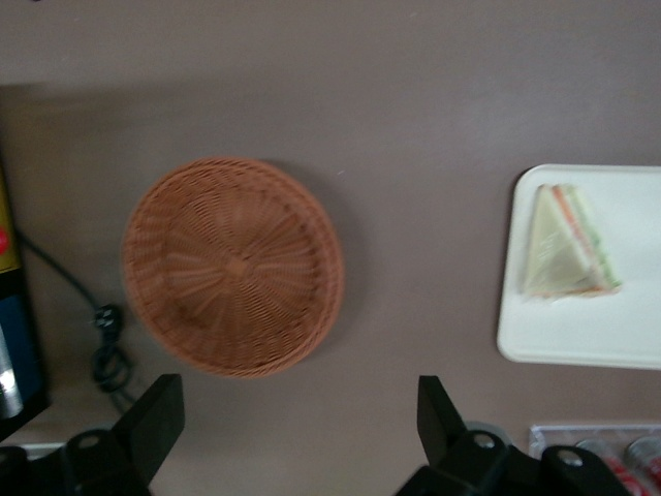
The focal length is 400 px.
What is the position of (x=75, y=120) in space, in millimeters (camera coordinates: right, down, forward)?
(-353, -182, 546)

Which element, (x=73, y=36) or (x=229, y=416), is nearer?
(x=73, y=36)

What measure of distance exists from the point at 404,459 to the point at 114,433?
59.1 centimetres

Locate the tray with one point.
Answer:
[578,336]

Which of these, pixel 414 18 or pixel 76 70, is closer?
pixel 414 18

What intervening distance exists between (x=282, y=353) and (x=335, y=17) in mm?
435

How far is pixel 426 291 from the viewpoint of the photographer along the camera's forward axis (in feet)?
1.81

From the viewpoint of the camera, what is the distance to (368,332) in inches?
22.50

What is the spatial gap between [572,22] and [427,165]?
0.756ft

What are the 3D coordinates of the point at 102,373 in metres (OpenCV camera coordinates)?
(-0.350, 0.182, 0.605)

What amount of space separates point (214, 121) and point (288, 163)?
113 millimetres

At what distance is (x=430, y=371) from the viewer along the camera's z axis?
1.891 feet

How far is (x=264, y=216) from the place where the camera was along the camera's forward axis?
0.53m

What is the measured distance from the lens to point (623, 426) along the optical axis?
0.56m

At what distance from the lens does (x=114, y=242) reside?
578mm

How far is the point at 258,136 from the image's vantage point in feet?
1.73

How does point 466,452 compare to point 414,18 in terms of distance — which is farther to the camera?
point 414,18

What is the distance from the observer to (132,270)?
53.2 cm
